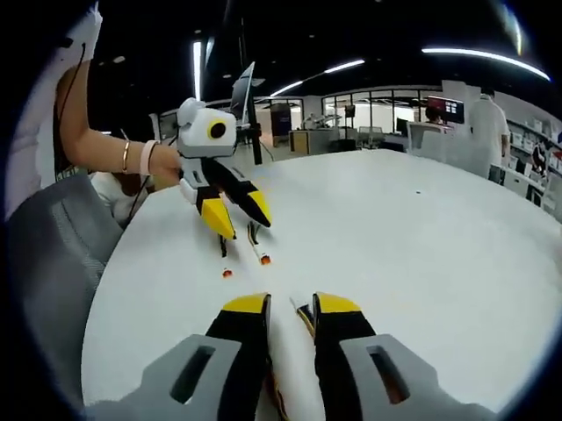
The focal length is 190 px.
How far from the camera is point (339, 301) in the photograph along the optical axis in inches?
3.66

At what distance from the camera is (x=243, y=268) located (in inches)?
7.49

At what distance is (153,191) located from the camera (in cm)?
69.3

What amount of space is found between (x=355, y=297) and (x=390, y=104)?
19.669 feet

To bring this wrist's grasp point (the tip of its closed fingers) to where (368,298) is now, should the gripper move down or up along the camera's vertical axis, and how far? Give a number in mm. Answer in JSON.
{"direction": "down", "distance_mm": 19}

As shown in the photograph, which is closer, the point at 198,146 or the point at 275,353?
the point at 275,353

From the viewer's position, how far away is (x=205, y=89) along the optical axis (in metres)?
4.222

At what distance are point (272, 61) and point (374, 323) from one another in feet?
16.177

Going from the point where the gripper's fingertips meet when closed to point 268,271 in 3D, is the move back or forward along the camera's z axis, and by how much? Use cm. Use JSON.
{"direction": "forward", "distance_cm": 5.8}

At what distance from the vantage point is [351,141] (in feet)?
14.258

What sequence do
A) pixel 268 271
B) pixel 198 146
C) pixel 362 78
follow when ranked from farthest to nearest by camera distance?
pixel 362 78 → pixel 198 146 → pixel 268 271

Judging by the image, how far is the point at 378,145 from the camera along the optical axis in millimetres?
4230

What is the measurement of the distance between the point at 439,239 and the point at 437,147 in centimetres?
90.4

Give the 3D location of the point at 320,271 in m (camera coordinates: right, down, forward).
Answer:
(0.034, 0.058, 0.179)

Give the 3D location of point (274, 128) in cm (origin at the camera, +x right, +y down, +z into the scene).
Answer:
(-39.8, -263.9, 533.3)

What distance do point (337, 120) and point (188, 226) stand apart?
5482 millimetres

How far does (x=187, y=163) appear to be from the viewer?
0.215 m

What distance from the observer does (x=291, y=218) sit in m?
0.283

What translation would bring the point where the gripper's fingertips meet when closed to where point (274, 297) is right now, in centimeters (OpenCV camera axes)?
(-2.3, 2.0, 2.6)

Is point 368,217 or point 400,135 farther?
point 400,135

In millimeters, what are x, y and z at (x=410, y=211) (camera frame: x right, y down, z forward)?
(211, -3, 269)

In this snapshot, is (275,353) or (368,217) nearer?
(275,353)

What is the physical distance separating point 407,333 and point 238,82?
3.088ft

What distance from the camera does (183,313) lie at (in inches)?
5.26

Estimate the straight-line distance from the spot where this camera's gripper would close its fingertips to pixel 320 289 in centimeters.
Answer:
3.8

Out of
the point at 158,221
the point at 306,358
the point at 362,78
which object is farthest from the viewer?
the point at 362,78

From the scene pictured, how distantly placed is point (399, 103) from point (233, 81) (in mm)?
4778
